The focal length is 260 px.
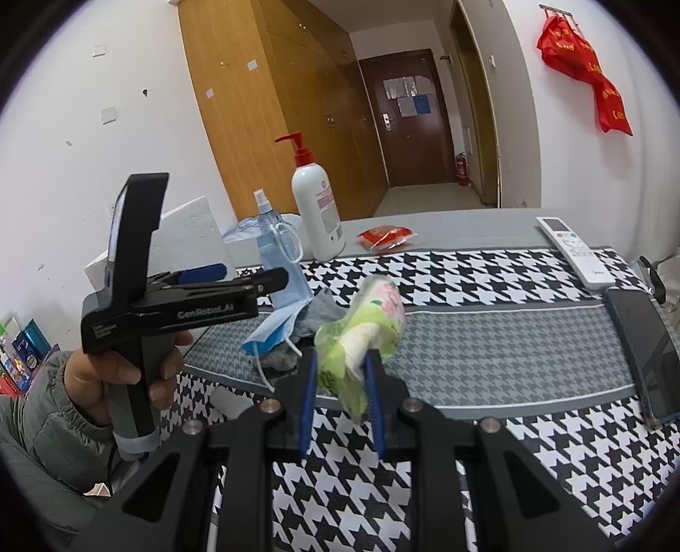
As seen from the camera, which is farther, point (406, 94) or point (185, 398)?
point (406, 94)

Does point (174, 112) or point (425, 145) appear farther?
point (425, 145)

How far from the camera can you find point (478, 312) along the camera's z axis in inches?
8.96

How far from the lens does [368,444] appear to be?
154 millimetres

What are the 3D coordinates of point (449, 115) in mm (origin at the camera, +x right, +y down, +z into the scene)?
(1485, -2361, 2724)

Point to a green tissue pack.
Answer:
(366, 323)

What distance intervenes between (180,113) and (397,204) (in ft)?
8.060

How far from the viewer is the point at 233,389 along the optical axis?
226mm

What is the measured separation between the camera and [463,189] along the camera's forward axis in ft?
9.617

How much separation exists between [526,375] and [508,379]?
1.7cm

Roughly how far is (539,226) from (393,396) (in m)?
0.418

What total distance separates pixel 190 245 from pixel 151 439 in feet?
0.786

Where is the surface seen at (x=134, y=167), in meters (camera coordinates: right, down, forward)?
(-1.058, -0.627, 0.914)

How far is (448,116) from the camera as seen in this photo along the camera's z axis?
2747mm

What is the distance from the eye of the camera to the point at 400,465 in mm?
135

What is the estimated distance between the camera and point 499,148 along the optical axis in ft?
4.670

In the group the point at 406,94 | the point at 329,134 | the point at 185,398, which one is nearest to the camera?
the point at 185,398

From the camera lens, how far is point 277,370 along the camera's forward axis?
0.766 feet
